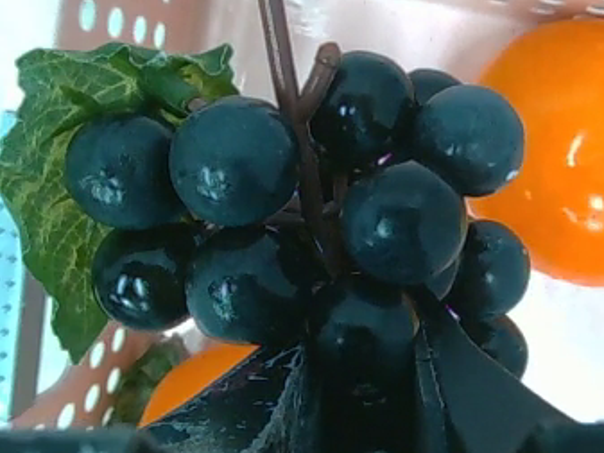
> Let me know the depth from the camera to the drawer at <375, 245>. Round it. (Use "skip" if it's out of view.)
skip
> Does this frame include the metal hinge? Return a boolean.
False
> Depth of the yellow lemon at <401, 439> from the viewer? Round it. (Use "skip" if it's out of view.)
skip
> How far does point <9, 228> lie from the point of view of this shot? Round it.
~18 cm.
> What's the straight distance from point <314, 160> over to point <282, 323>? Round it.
~3 cm.
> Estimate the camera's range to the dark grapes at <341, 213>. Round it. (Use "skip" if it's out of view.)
~11 cm.
